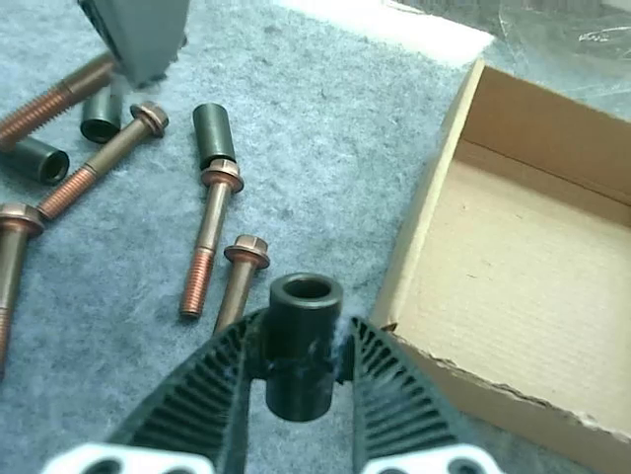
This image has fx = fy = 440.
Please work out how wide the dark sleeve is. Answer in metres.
Approx. 0.019 m

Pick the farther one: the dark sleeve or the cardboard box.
The cardboard box

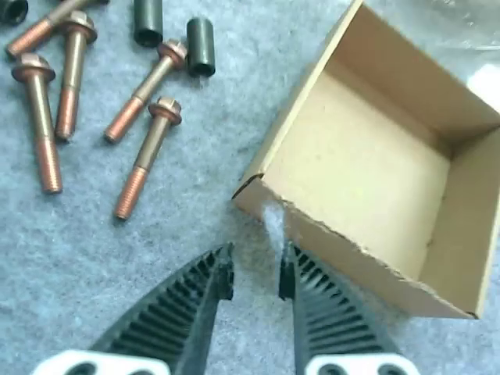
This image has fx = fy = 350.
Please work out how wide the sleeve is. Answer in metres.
Approx. 0.017 m

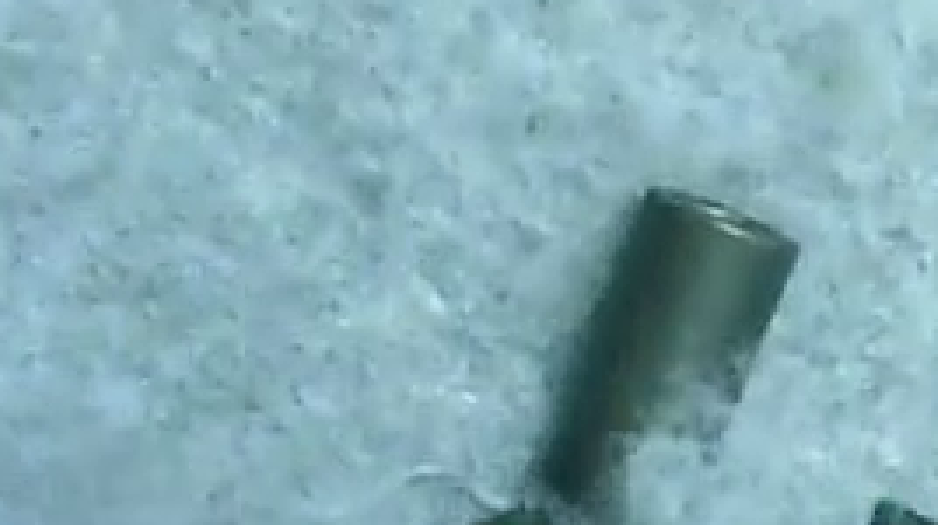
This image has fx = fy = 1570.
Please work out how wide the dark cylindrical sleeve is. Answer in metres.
Approx. 0.019 m

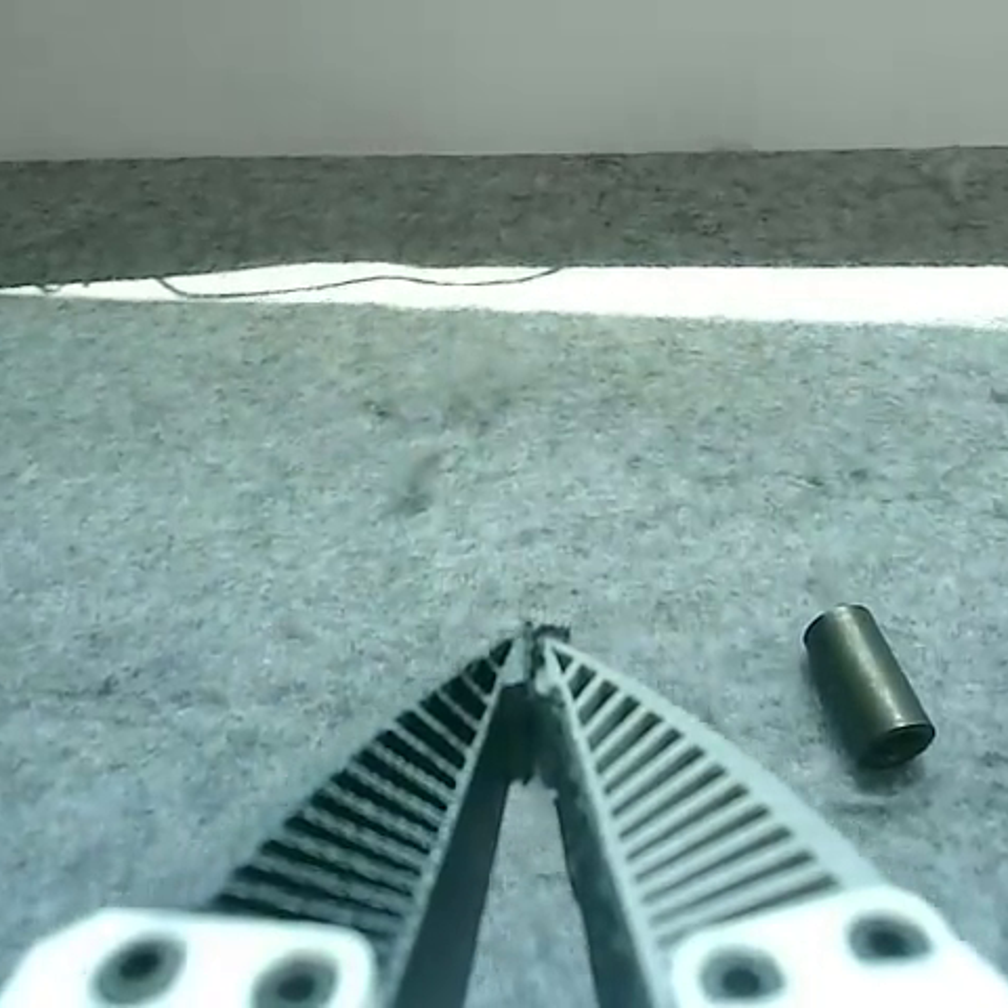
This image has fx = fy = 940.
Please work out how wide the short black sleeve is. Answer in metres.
Approx. 0.020 m

